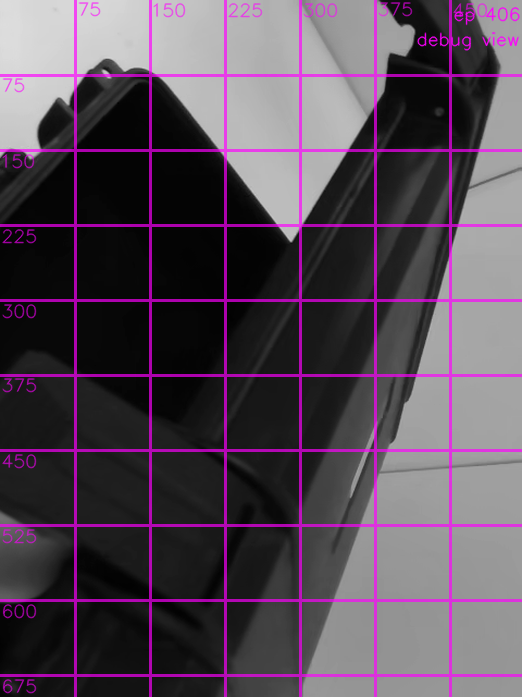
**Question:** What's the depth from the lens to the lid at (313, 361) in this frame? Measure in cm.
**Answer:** 13.9

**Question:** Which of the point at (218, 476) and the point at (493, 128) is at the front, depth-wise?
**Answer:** point at (218, 476)

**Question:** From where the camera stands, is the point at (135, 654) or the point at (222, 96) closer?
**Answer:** point at (135, 654)

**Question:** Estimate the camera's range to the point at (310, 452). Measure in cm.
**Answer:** 13.0

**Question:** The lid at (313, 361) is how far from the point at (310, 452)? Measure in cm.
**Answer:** 2.0

